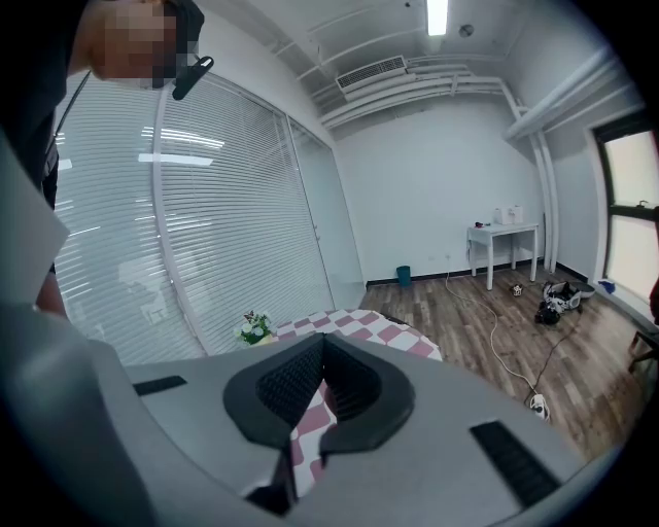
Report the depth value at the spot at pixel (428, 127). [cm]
166.8cm

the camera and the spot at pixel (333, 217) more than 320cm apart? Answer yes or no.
no

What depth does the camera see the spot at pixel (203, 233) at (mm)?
575mm

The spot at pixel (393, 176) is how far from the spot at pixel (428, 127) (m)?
1.007m

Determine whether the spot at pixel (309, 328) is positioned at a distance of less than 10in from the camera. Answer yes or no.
no

